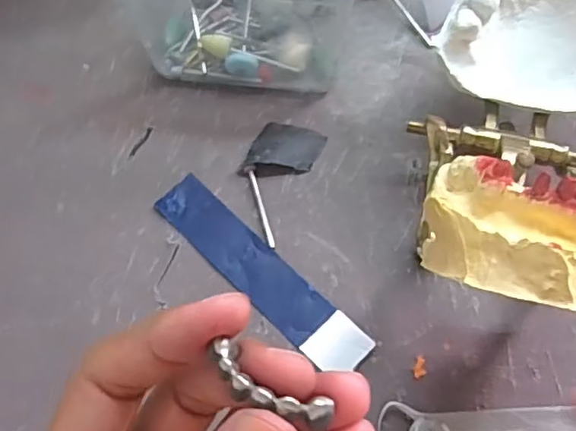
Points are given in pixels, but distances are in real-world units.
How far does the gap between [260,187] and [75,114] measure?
0.10 m

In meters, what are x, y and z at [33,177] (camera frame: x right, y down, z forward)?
(-0.110, -0.017, 0.261)

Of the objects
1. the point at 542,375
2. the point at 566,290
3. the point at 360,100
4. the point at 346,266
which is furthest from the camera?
the point at 360,100

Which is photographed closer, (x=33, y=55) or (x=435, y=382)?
(x=435, y=382)

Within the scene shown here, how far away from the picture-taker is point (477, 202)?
6.56 inches

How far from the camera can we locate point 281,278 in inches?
9.16

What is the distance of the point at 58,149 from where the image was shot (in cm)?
26.6

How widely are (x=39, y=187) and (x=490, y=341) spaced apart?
0.19 meters

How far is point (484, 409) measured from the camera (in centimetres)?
20.9

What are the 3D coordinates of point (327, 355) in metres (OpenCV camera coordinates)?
(0.014, 0.050, 0.217)

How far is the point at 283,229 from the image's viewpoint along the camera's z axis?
0.24m

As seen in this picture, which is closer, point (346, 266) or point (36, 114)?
point (346, 266)

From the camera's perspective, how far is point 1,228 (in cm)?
24.9

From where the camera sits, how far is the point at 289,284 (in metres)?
0.23

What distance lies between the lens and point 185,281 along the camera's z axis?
233 mm

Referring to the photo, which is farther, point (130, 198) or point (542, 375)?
point (130, 198)

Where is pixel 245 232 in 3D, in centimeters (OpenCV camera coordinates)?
(-1.7, 0.7, 24.1)

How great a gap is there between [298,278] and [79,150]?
0.375 feet

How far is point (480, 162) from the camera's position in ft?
0.55

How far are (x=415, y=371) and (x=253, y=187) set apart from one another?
0.317 feet

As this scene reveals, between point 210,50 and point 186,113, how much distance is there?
0.03 m

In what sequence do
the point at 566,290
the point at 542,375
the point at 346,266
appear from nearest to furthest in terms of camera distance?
the point at 566,290
the point at 542,375
the point at 346,266

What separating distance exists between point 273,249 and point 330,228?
25 millimetres
